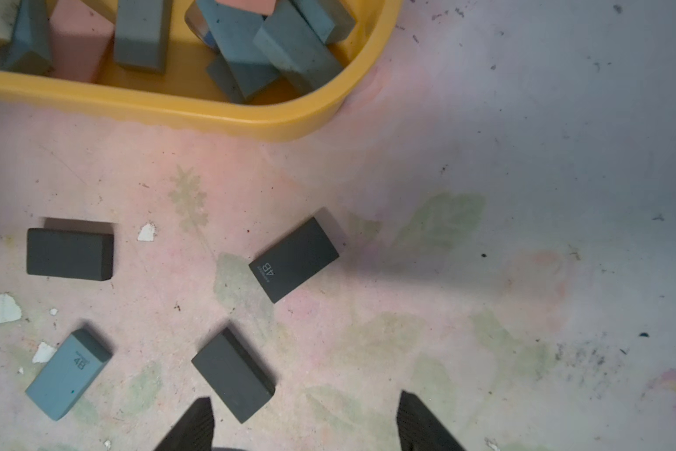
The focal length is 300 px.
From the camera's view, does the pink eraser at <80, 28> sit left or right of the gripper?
left

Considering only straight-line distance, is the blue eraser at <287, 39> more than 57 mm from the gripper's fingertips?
yep

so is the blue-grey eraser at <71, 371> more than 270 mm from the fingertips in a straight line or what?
nope

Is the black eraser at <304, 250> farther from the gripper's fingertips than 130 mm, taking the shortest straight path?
nope

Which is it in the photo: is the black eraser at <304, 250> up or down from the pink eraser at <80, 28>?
down

